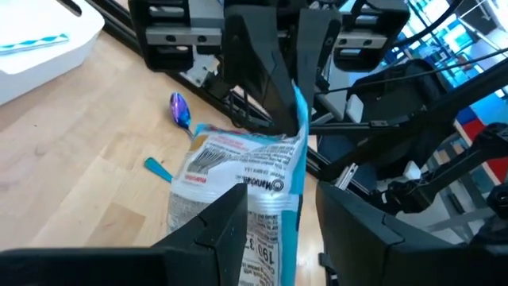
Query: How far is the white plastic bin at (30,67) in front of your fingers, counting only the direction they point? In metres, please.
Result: About 0.208 metres.
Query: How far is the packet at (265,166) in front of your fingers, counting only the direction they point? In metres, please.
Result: About 0.016 metres.
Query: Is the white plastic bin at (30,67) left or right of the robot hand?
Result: From what I can see, left.
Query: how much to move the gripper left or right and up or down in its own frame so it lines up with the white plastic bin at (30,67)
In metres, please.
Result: Shift 0.270 metres to the left and 0.040 metres up.
